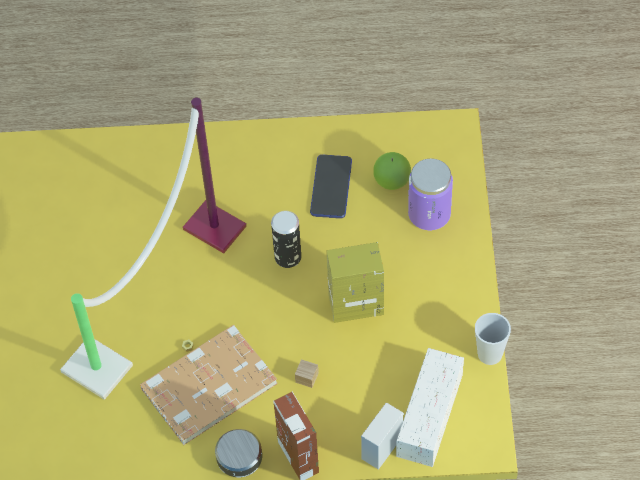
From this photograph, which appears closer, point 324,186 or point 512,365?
point 324,186

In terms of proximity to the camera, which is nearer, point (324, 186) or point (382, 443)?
point (382, 443)

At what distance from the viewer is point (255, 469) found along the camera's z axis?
3.284 meters

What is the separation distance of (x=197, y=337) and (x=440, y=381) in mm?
483

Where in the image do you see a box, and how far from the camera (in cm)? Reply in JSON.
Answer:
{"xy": [381, 435], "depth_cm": 321.4}

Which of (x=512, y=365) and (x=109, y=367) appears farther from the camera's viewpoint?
(x=512, y=365)

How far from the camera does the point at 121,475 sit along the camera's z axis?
3297 mm

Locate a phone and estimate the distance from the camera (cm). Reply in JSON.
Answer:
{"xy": [331, 186], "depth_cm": 360.7}

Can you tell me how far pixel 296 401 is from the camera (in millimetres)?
3175

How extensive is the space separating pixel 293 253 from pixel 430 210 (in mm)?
278

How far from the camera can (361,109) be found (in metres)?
4.665

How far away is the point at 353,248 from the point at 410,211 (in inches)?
9.41

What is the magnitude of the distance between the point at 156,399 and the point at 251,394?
177 millimetres

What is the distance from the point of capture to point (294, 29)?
4.810m

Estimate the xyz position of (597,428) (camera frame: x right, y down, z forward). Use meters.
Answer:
(0.643, 0.437, 4.167)

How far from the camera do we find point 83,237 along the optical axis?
3571 millimetres

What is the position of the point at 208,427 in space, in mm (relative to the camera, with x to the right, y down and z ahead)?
(-207, 348, 3339)

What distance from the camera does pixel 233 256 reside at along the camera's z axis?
353.7cm

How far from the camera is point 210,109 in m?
4.679
